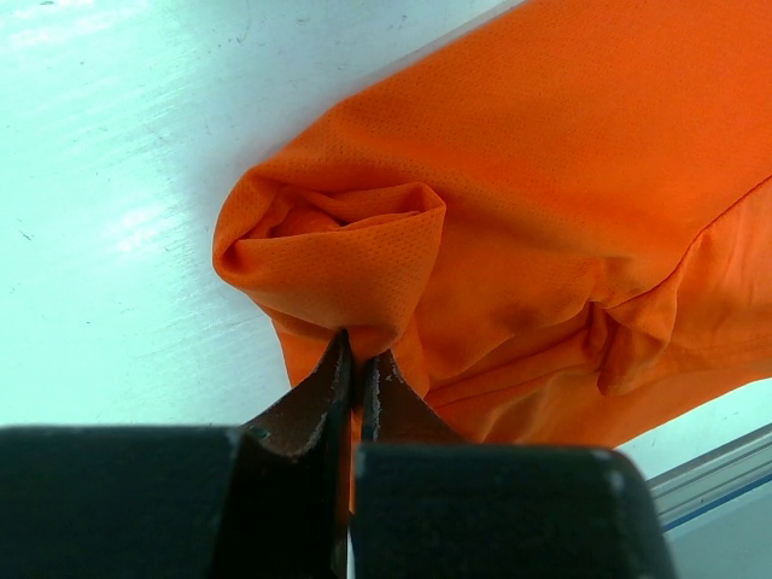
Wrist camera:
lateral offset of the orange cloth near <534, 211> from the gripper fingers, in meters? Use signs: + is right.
+0.055
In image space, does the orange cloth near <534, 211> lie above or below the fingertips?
above
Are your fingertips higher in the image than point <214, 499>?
yes
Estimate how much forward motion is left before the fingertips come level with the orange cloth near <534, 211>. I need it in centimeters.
3.9
